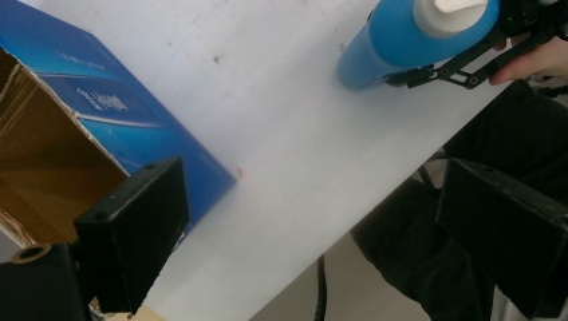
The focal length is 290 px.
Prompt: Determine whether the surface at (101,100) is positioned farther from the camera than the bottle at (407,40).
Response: yep

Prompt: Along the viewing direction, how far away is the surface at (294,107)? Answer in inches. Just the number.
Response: 13.4

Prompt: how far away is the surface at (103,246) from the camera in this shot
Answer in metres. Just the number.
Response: 0.065

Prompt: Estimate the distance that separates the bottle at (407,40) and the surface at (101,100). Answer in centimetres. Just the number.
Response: 23.1

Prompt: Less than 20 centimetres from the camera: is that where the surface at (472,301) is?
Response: nope

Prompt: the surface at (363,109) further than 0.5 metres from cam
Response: nope

